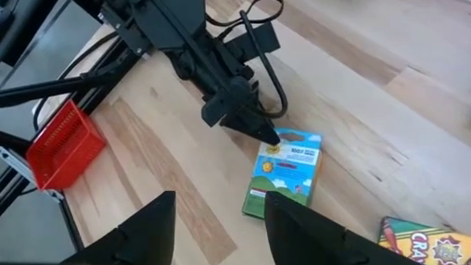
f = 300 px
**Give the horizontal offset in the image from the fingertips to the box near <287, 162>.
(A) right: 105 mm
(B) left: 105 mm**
(A) right: 105 mm

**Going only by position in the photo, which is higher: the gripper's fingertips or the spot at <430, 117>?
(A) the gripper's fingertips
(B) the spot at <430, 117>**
(B) the spot at <430, 117>

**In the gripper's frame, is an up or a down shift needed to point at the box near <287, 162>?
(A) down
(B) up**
(A) down

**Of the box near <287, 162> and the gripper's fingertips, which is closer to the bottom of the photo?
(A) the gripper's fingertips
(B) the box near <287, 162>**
(A) the gripper's fingertips

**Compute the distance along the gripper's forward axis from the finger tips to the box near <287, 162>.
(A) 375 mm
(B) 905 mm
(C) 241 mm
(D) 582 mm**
(C) 241 mm

